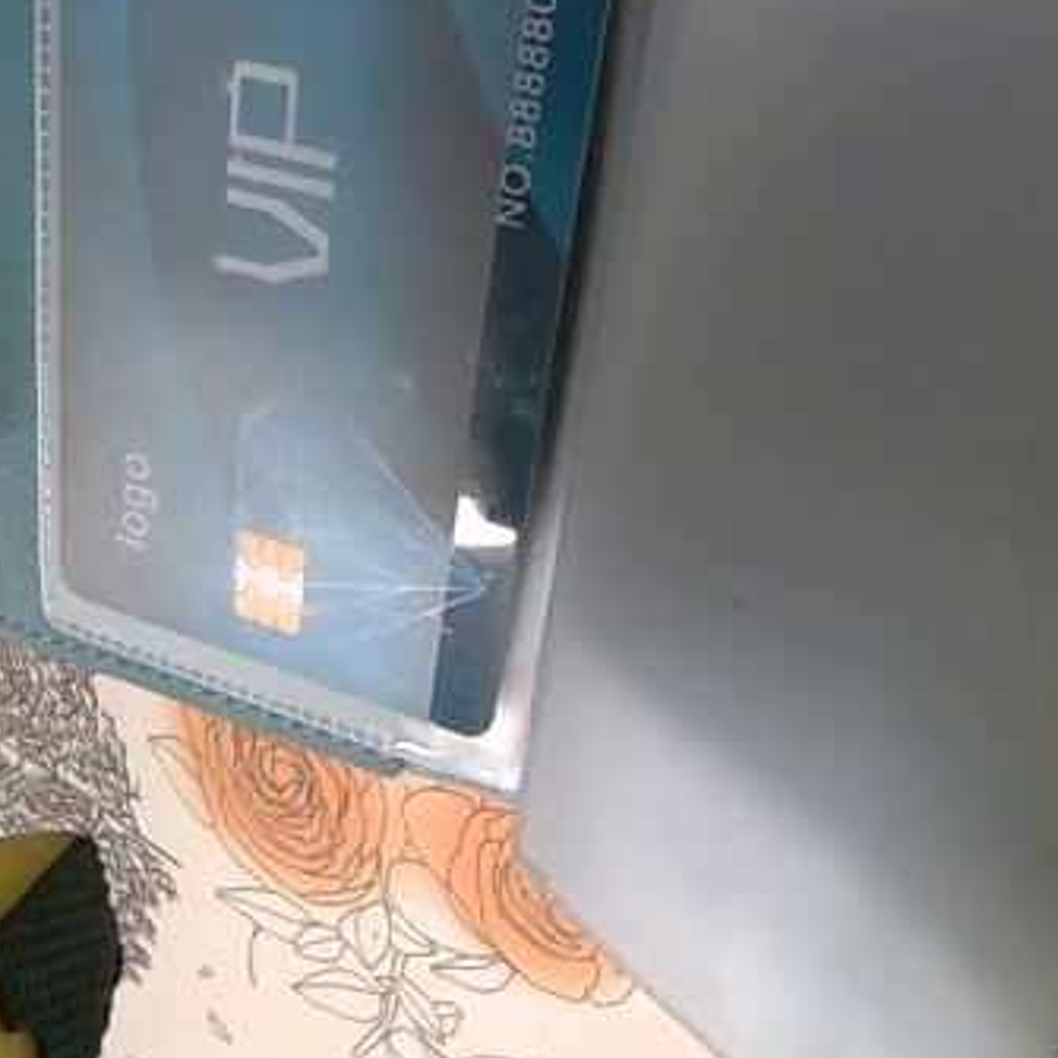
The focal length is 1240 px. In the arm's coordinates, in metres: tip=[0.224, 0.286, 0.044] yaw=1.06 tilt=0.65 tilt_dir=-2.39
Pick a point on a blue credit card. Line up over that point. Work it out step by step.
Blue credit card: pixel (330, 20)
Where the gripper would land: (640, 807)
Error right in the image ≈ -0.032 m
Error up in the image ≈ 0.065 m
Image right, in the arm's axes = (cos(yaw), sin(yaw)) = (cos(1.06), sin(1.06)) = (0.489, 0.872)
Image up, in the arm's axes = (-sin(yaw), cos(yaw)) = (-0.872, 0.489)
Move = error right × image right + error up × image up = -0.032 × (0.489, 0.872) + 0.065 × (-0.872, 0.489) = (-0.072, 0.004) m
Goal = tip + move = (0.224, 0.286) + (-0.072, 0.004) = (0.152, 0.290) m
Length of the move = √((-0.072)² + 0.004²) = 0.072 m
Already lined up (within 0.02 m)? 0.072 ≥ 0.02, so no
